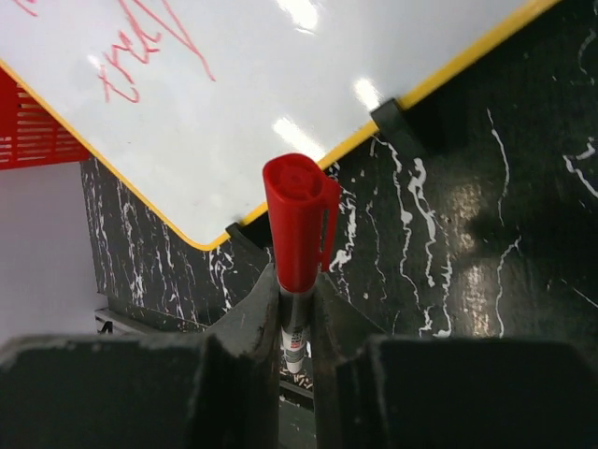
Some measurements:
Is the point at (512, 157) nearer than 90mm to the camera or not? Answer yes or no.
=> No
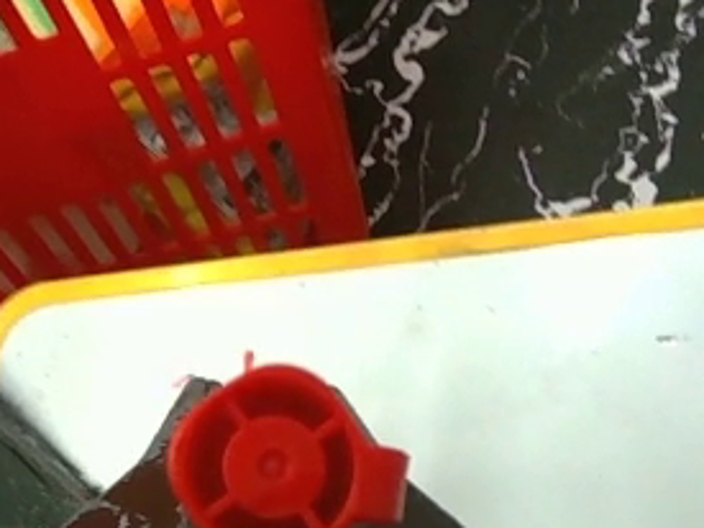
Is the point at (224, 193) nearer than 200mm to the camera or not? Answer yes or no.
=> No
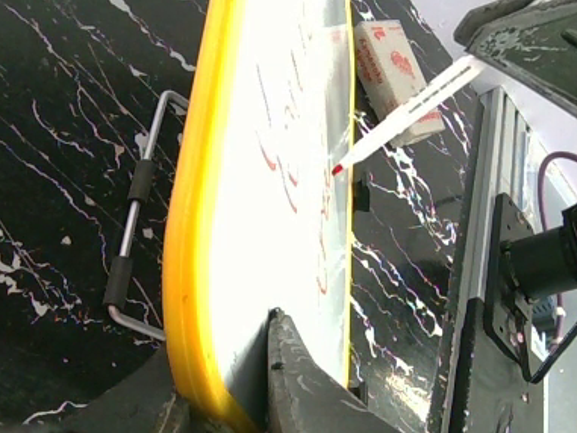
Is the point at (268, 332) nearer than 81mm to the camera or not? Answer yes or no.
=> No
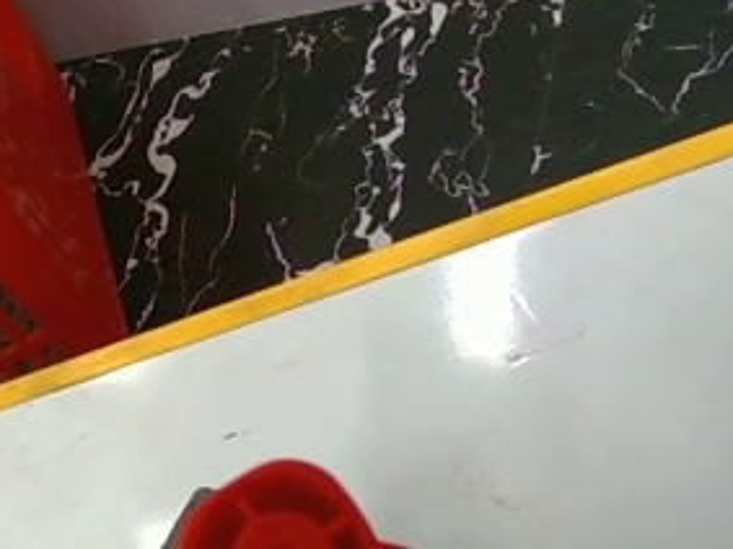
Is the point at (363, 291) nearer than 500mm to the camera or not? Answer yes or no.
=> Yes
